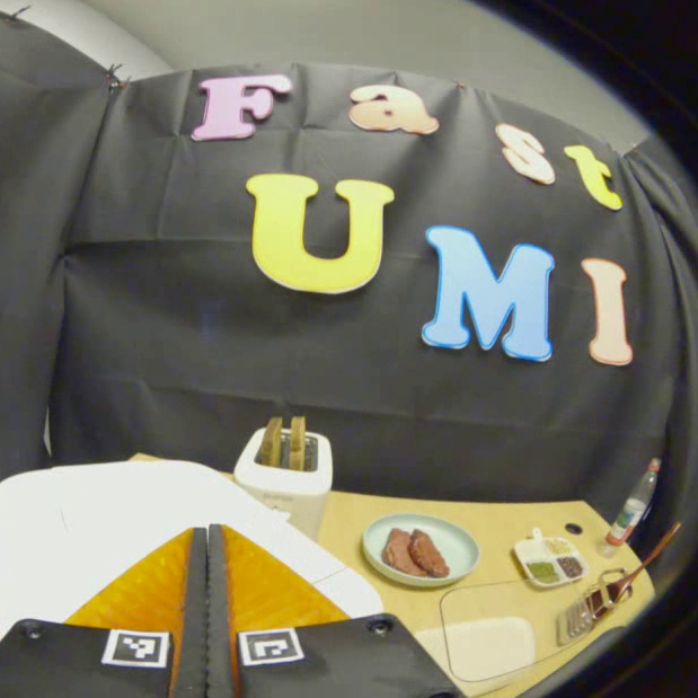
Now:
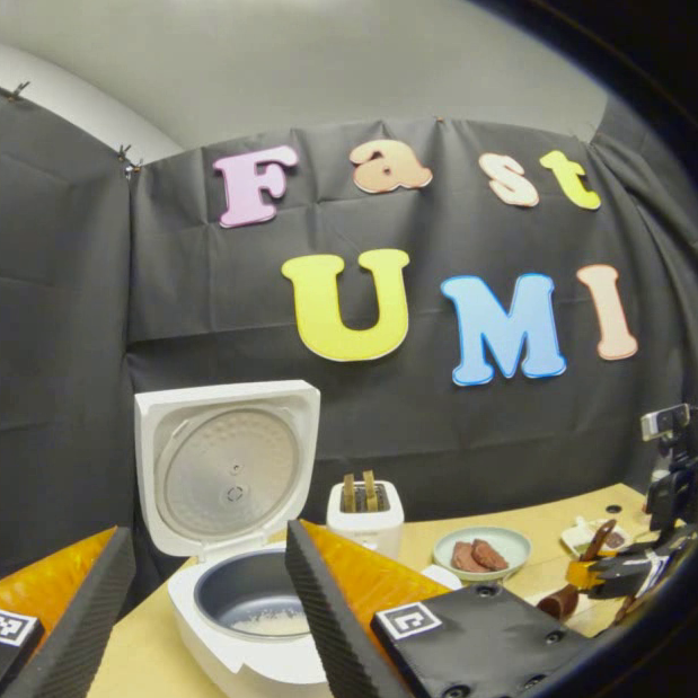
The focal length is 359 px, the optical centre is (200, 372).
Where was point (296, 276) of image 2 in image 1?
[260, 193]
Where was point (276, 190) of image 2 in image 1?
[260, 111]
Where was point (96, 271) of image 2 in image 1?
[49, 171]
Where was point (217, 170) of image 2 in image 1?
[202, 89]
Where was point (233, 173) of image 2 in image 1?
[219, 92]
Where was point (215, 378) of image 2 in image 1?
[150, 293]
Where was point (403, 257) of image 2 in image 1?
[387, 193]
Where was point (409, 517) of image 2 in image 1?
[339, 484]
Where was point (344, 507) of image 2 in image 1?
[261, 457]
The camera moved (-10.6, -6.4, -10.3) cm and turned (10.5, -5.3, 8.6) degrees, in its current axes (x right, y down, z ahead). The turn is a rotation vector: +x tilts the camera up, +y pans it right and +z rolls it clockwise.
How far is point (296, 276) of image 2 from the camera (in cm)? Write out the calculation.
In image 1: (260, 193)
Lens distortion: too large to triangulate
Depth ~ 91.4 cm
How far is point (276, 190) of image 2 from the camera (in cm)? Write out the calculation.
In image 1: (260, 111)
Lens distortion: too large to triangulate
Depth ~ 97.4 cm
